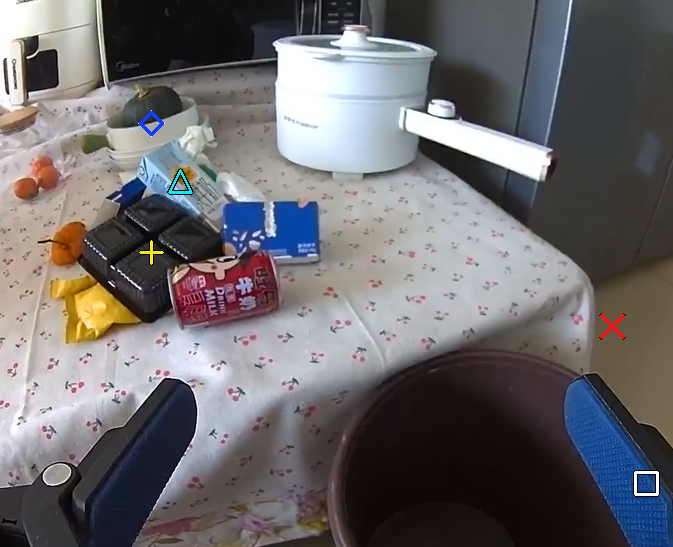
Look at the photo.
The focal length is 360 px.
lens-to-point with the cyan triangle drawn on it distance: 41.5 cm
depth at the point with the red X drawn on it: 72.1 cm
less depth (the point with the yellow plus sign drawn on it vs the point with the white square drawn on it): the point with the white square drawn on it
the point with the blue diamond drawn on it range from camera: 57.4 cm
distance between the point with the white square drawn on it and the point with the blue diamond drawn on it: 67.2 cm
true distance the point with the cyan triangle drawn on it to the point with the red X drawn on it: 80.3 cm
